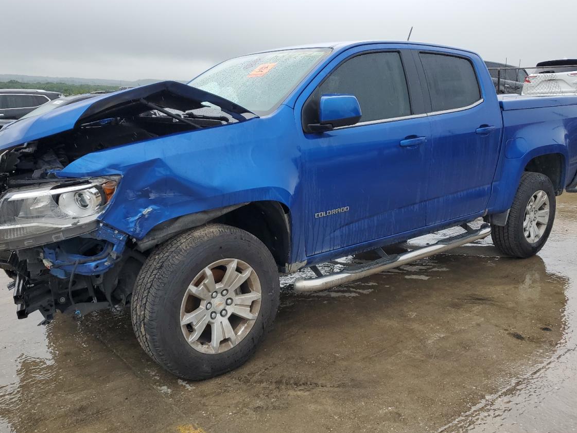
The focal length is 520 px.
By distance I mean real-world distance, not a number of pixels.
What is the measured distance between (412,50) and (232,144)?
6.05 ft

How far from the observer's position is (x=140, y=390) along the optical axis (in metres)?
2.80

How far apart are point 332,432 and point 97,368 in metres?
1.47

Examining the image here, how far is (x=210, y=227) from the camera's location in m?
2.81

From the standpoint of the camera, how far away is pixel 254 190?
9.35ft

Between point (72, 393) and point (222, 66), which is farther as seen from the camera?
point (222, 66)

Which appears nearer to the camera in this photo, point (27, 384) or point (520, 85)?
point (27, 384)

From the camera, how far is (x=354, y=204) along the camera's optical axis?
132 inches

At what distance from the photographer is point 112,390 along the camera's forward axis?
280 centimetres

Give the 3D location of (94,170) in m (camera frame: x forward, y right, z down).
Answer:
(2.46, -0.93, -0.22)

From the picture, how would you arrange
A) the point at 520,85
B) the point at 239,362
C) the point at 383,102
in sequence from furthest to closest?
the point at 520,85
the point at 383,102
the point at 239,362

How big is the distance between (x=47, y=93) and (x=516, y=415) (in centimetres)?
1398

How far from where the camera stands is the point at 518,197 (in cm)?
466

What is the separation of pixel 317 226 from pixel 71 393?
169 cm

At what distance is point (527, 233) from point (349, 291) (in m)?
1.91

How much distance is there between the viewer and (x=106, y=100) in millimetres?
2593

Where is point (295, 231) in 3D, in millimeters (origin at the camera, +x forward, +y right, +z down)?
(3124, 43, 90)

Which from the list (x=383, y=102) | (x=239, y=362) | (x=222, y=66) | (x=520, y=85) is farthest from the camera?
(x=520, y=85)

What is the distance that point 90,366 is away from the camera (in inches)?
121

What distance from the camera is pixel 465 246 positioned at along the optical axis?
5.57 metres

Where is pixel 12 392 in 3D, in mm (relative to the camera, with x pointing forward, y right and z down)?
(2812, -1515, 967)

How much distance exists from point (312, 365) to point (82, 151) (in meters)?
1.84
